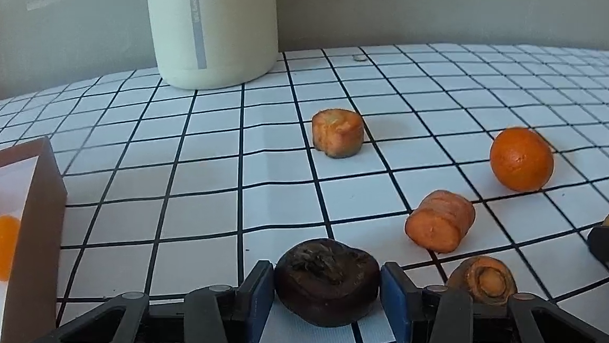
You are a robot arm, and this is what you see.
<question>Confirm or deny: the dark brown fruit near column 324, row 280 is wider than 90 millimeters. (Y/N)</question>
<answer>N</answer>
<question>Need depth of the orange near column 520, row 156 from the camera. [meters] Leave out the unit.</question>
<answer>0.216</answer>
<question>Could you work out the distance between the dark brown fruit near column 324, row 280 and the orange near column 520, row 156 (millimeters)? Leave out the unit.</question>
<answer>149</answer>
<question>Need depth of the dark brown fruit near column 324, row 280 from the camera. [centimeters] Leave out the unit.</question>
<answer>13.6</answer>
